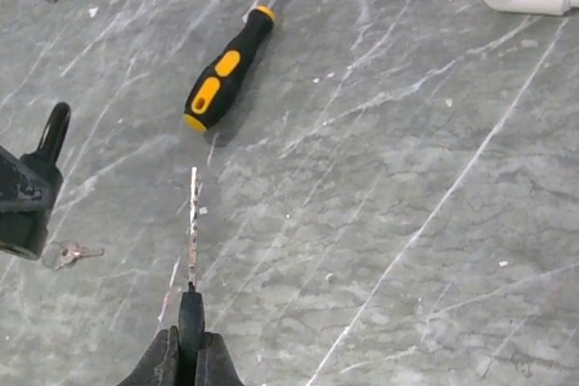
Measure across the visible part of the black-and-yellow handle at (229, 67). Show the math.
Real size ≈ 10.4 cm
Edge pixels: (193, 128), (266, 6)
Size in pixels = √((266 − 193)² + (128 − 6)²) = 142 px
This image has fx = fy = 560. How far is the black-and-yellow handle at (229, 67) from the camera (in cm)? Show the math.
Depth = focal length × real size / size in pixels = 560 × 10.4 / 142 = 41.0 cm
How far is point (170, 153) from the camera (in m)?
0.44
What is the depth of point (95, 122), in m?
0.49
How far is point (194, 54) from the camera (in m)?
0.46
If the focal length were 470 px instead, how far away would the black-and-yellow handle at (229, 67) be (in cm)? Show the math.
Depth = focal length × real size / size in pixels = 470 × 10.4 / 142 = 34.4 cm
